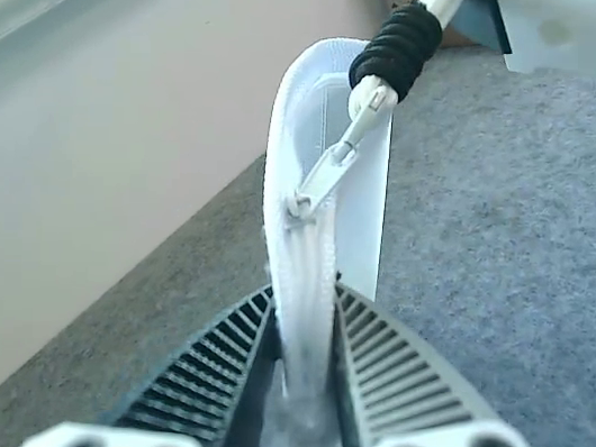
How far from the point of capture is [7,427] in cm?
44.4

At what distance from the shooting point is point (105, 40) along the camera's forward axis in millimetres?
521

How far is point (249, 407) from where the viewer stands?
9.8cm

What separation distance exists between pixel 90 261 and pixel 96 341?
100 millimetres

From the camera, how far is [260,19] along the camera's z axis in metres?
0.634

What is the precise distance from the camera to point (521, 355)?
0.275m

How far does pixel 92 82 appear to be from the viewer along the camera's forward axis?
0.520 metres

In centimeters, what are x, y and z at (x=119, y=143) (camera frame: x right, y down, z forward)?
(-19.0, -8.6, 54.7)

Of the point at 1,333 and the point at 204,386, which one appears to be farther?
the point at 1,333

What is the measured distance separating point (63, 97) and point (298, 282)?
1.554ft

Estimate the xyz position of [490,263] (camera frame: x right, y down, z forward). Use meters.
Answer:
(0.127, 0.026, 0.332)

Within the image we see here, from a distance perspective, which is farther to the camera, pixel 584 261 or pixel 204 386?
pixel 584 261

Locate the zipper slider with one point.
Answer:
[297, 208]

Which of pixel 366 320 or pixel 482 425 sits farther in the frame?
pixel 366 320

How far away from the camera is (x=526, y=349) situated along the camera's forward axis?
27.5 centimetres

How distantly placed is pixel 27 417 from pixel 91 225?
0.631ft

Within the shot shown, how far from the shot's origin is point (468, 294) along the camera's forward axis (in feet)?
1.052
